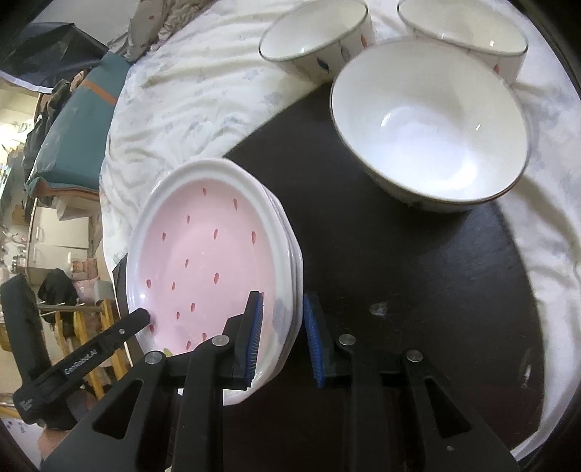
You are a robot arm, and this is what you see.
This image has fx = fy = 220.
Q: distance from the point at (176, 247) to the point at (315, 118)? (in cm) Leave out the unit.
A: 17.5
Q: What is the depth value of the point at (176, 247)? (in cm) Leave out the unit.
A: 20.1
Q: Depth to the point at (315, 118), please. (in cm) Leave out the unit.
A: 17.2
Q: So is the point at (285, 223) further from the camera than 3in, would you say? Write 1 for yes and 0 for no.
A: 1
